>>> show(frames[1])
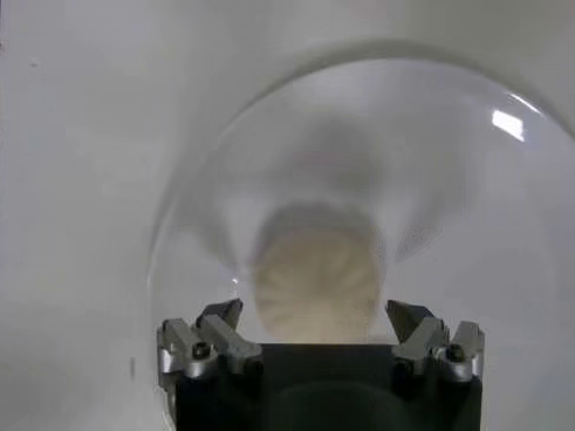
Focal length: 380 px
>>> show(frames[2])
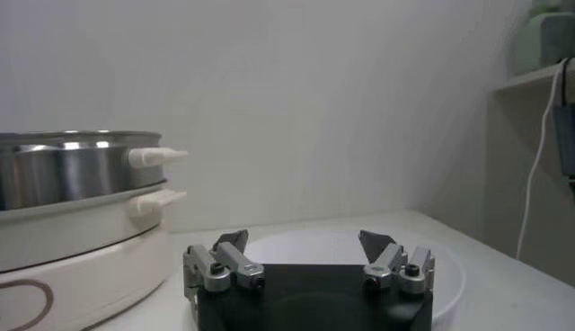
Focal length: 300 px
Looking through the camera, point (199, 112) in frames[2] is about 69.9 cm away.
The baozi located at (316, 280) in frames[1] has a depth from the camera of 26.8 cm.
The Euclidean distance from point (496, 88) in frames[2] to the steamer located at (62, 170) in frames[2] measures 89.9 cm.
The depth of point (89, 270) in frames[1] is 25.6 cm.
